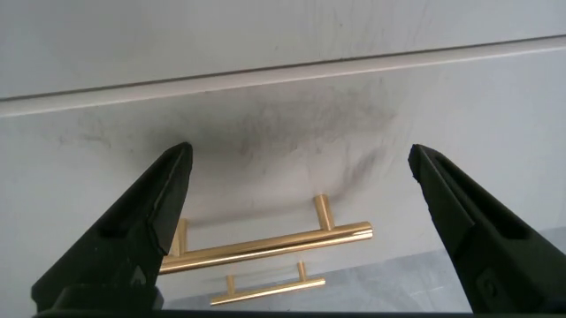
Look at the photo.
Input: Find the depth of the spot at pixel (70, 181). (in millimetres)
Output: Approx. 139 millimeters
Input: Camera distance of the spot at pixel (97, 208) (millimetres)?
Output: Approx. 154 millimeters
Input: Find the distance between the spot at pixel (89, 185) and the spot at pixel (110, 172). (in millimetres)
Output: Approx. 14 millimeters
